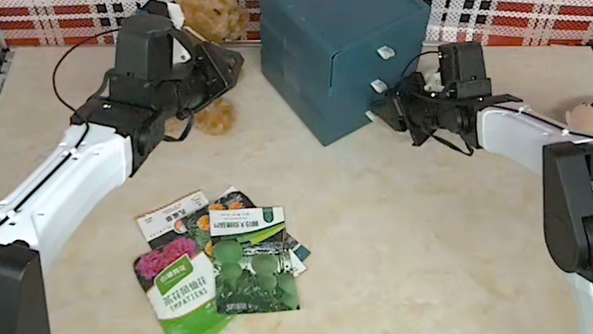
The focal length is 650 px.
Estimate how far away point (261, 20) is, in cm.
109.0
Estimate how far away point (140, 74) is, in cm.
68.7
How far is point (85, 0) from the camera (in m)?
1.215
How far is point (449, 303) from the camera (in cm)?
91.5
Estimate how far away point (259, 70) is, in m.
1.189
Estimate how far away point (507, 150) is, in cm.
77.3
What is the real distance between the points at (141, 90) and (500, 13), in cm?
80.9
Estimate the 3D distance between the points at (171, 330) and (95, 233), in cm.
20.1
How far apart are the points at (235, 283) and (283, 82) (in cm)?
34.9
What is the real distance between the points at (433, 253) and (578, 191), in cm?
38.2
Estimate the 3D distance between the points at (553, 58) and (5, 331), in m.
1.082
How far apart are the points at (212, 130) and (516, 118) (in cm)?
50.9
